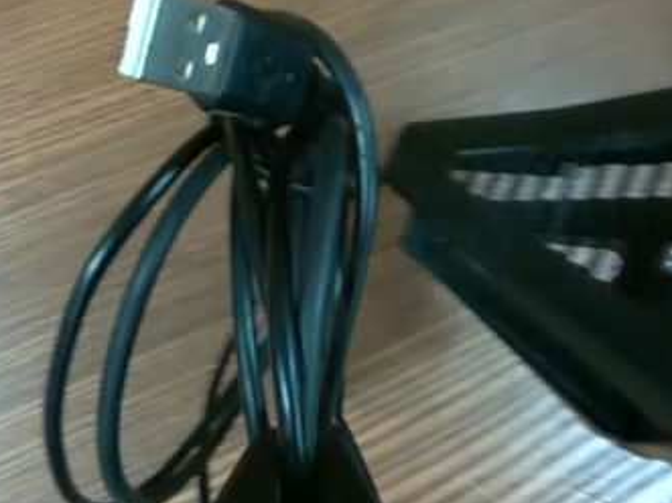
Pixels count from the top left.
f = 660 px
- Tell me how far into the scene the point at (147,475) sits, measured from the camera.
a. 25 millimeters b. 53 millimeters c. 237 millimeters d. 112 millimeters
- c
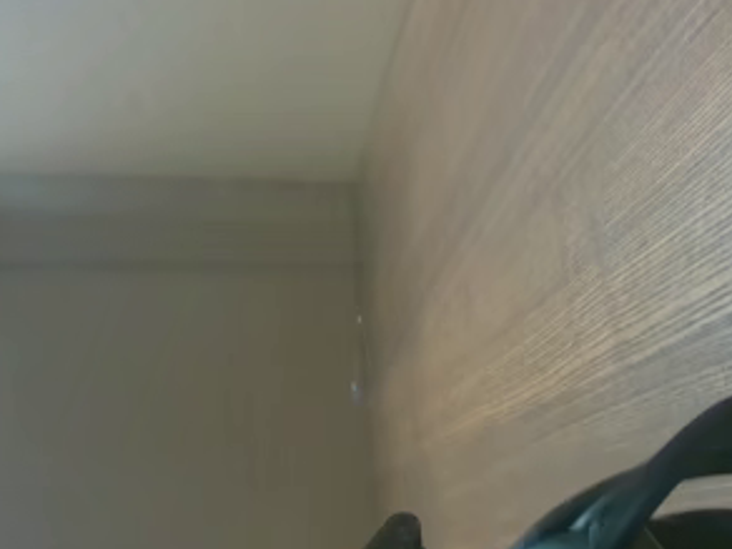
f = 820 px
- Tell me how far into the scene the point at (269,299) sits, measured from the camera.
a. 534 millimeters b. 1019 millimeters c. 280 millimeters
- b
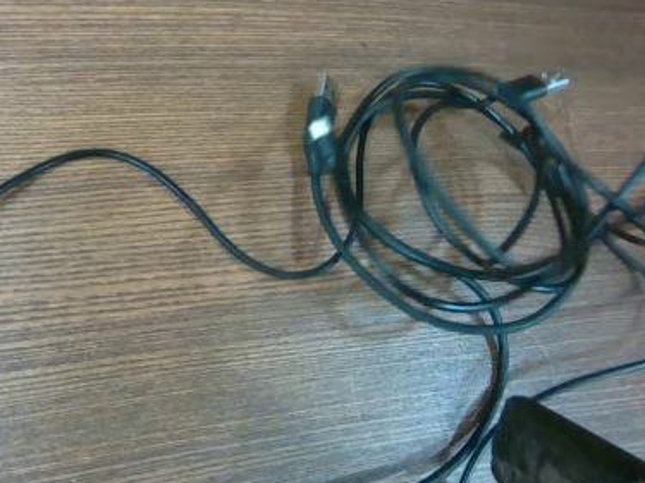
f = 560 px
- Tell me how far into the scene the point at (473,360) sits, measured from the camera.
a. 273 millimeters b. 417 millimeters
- a
